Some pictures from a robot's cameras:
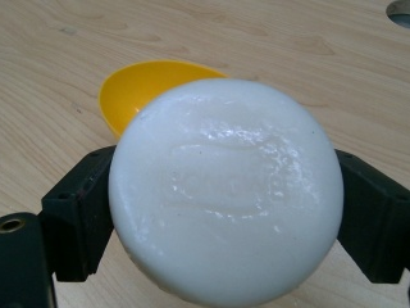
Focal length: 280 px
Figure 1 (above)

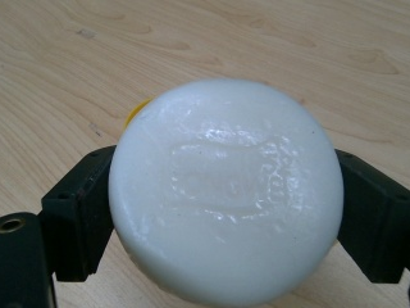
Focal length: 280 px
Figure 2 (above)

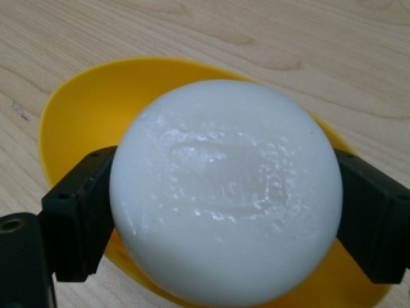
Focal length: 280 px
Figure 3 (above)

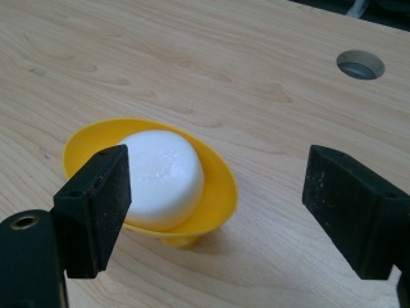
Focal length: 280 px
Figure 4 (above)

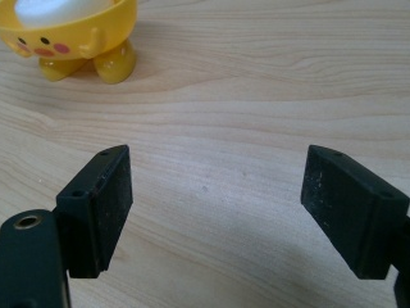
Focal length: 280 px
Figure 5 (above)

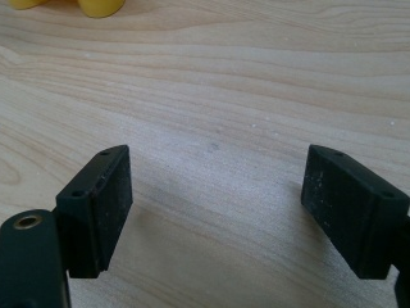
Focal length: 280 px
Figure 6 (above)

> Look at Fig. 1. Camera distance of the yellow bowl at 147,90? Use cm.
about 21 centimetres
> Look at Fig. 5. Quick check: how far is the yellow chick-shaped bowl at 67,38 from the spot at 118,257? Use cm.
about 14 centimetres
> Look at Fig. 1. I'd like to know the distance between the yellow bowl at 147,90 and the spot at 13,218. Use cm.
about 16 centimetres
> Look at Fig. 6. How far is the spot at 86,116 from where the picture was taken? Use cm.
about 14 centimetres
